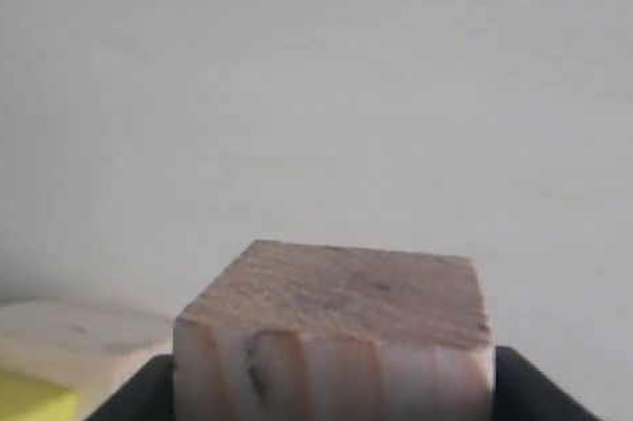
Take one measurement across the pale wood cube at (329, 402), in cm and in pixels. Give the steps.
True size ≈ 5.0 cm
Opposite edges: (176, 402), (490, 402)
Apparent size = 490 − 176 = 314 px
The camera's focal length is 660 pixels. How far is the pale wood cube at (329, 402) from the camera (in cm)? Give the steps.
Depth = focal length × true size / apparent size = 660 × 5.0 / 314 = 10.5 cm
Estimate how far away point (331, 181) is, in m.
0.297
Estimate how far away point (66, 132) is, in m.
0.321
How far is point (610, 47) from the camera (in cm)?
27.6
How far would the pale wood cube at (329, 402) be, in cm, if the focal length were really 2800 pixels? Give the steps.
Depth = focal length × true size / apparent size = 2800 × 5.0 / 314 = 44.6 cm
